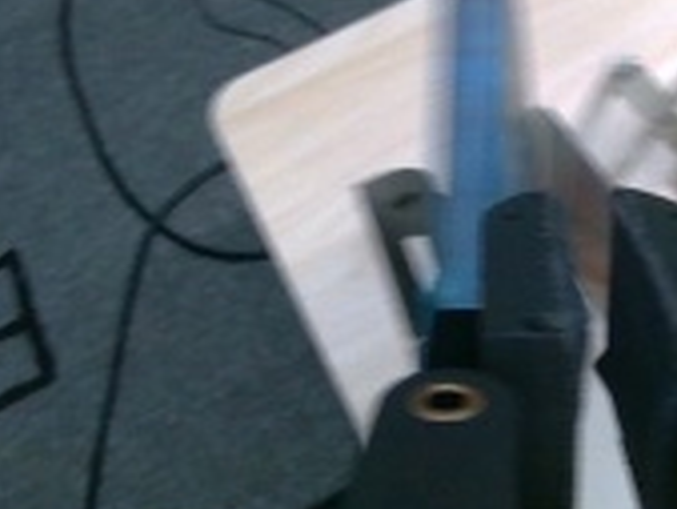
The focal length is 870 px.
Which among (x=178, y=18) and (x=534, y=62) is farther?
(x=178, y=18)

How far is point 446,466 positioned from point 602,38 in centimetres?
46.7

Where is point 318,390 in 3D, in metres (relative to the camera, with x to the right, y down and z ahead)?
(-0.018, 0.167, 1.108)

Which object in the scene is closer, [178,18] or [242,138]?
[242,138]

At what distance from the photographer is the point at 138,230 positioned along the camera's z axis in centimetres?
125.1

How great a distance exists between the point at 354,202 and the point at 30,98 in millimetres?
1023

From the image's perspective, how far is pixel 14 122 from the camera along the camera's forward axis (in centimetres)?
136.4

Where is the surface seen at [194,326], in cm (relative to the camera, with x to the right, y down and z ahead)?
(-17.6, 9.1, 118.0)

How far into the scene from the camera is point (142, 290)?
3.985 feet

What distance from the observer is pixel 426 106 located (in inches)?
19.46

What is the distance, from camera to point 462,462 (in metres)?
0.065

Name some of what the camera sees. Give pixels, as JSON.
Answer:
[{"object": "cable-strewn floor", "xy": [18, 182]}]

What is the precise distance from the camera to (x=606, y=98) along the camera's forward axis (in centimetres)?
31.8

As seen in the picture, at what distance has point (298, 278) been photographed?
471mm

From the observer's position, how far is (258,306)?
1.169 metres

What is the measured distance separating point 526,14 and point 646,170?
5.15 inches

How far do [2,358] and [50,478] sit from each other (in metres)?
0.178
